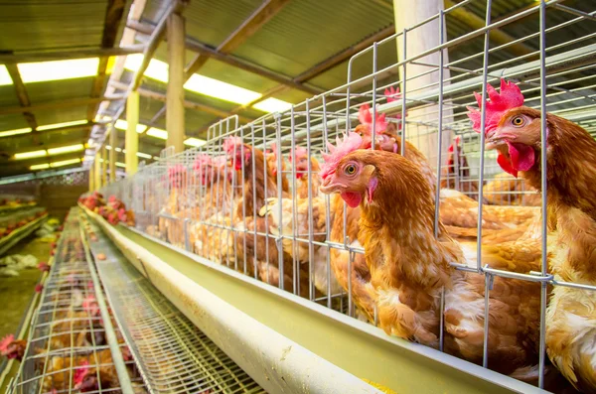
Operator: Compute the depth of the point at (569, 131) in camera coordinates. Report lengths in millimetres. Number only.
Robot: 1077
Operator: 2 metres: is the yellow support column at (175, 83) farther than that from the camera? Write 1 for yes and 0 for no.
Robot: 1
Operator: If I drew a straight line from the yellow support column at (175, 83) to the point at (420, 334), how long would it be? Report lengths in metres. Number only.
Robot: 3.082
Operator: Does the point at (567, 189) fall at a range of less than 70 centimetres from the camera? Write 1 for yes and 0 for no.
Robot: 0
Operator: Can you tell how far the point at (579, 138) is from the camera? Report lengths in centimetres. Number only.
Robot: 107.8
